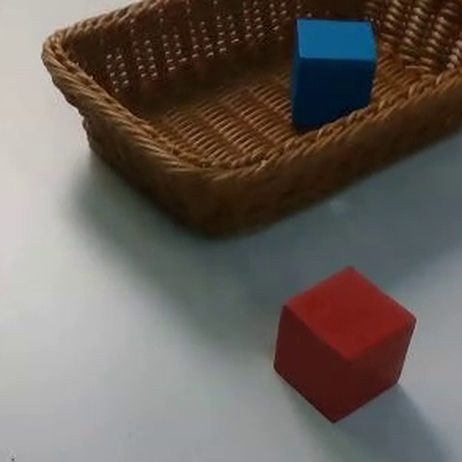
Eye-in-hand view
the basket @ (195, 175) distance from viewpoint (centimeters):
52.4
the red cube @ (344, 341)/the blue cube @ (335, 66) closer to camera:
red cube
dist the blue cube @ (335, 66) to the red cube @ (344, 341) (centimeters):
24.2
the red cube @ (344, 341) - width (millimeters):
72
